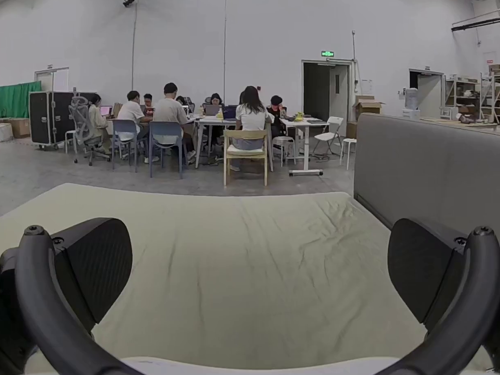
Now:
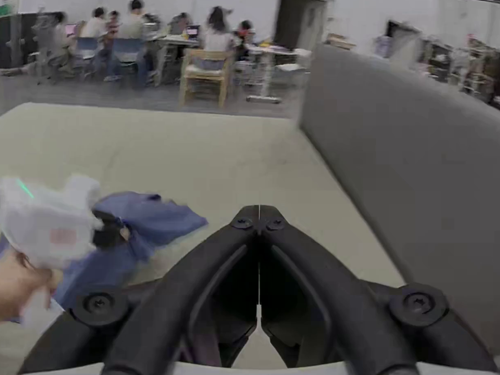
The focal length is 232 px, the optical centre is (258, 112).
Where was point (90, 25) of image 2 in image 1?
[125, 108]
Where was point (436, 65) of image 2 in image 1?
[465, 102]
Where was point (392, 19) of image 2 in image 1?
[413, 68]
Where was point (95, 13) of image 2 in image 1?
[129, 96]
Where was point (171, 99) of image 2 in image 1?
[213, 180]
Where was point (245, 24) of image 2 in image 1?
[275, 99]
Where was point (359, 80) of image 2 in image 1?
[414, 145]
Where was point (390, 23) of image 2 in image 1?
[412, 73]
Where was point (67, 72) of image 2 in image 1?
[104, 152]
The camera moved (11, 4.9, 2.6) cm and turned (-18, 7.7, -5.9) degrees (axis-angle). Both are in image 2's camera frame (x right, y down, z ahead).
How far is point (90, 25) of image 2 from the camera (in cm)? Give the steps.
In image 1: (125, 108)
Lens distortion: too large to triangulate
Depth ≈ 270.6 cm
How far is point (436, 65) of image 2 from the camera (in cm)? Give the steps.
In image 1: (465, 102)
Lens distortion: too large to triangulate
Depth ≈ 703.1 cm
